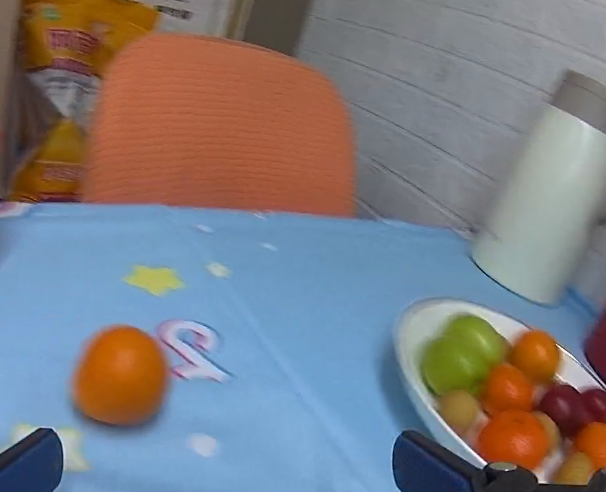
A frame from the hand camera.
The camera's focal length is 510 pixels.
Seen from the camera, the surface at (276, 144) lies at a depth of 0.61 m.
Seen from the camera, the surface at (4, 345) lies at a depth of 0.23 m.
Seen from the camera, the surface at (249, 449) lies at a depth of 0.22 m.
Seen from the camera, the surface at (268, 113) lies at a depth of 0.60 m.
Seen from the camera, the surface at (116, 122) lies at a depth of 0.49 m.
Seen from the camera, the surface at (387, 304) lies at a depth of 0.41 m.
